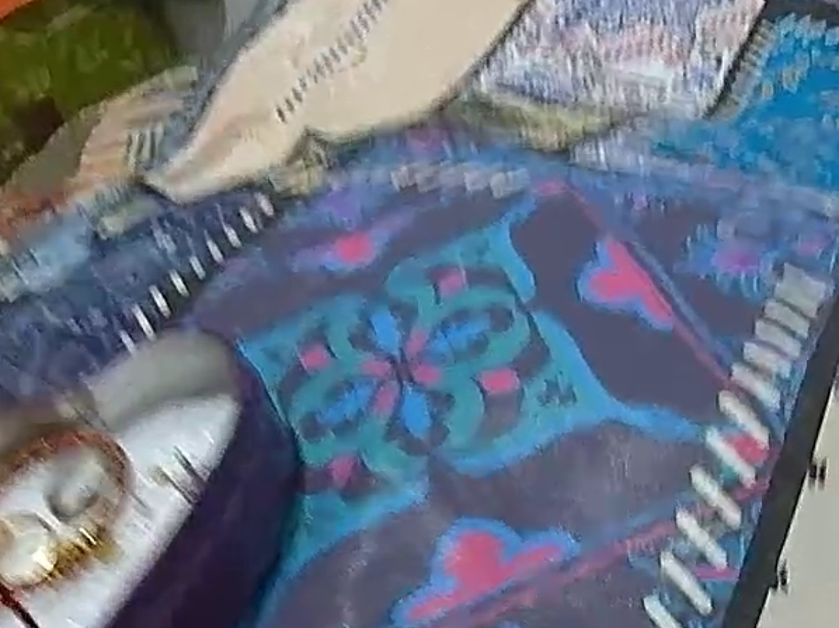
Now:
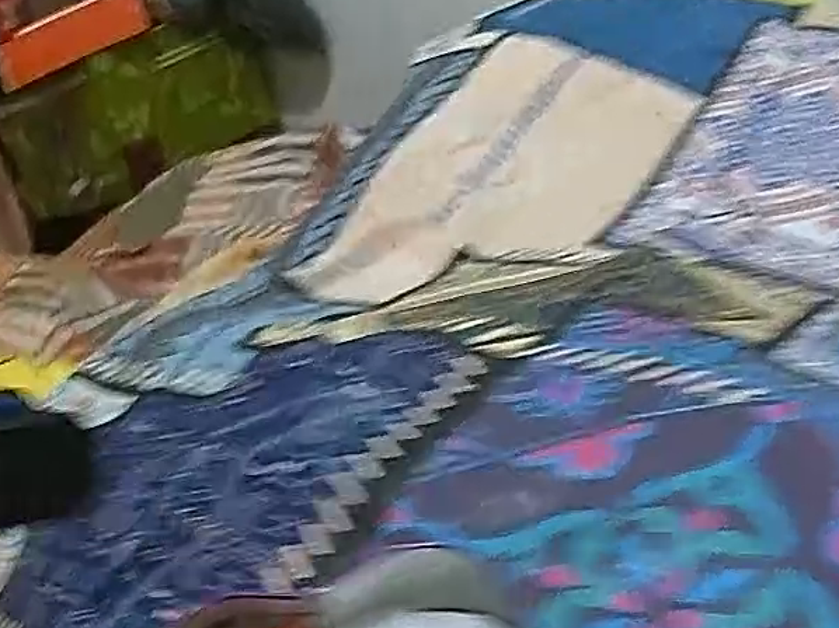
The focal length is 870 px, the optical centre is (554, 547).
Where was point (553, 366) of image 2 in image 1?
[344, 190]
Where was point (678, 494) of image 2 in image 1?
[432, 266]
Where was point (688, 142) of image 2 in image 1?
[532, 6]
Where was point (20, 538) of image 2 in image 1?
out of view
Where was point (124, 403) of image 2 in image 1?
out of view
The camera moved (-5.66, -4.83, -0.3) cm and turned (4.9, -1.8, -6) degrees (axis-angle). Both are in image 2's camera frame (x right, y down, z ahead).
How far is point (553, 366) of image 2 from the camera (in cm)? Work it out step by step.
In image 1: (344, 190)
Lens distortion: too large to triangulate
Depth ≈ 31.0 cm
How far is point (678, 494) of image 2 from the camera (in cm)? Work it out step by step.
In image 1: (432, 266)
Lens distortion: too large to triangulate
Depth ≈ 25.5 cm
